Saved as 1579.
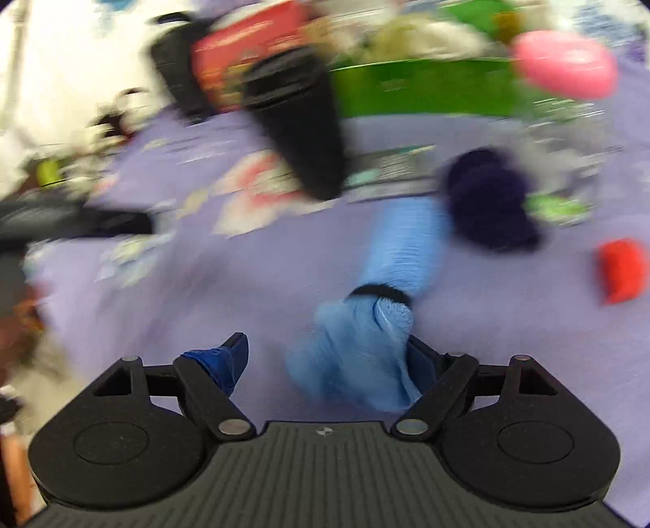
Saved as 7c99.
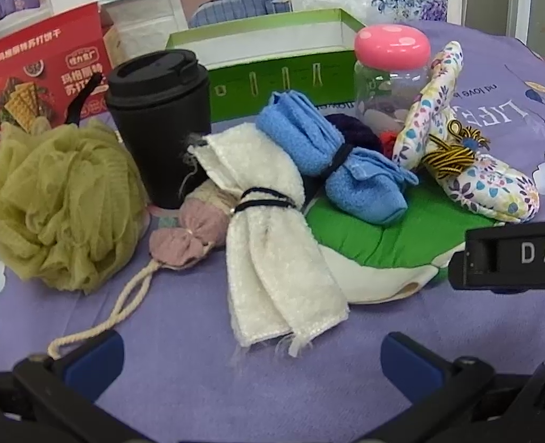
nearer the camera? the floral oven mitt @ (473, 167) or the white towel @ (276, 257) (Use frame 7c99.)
the white towel
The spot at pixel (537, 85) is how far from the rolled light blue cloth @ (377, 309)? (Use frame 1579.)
157 mm
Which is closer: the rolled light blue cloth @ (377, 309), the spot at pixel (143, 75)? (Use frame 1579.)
the rolled light blue cloth @ (377, 309)
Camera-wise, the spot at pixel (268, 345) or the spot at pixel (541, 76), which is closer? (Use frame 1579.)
the spot at pixel (541, 76)
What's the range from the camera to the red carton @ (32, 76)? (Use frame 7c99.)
462 mm
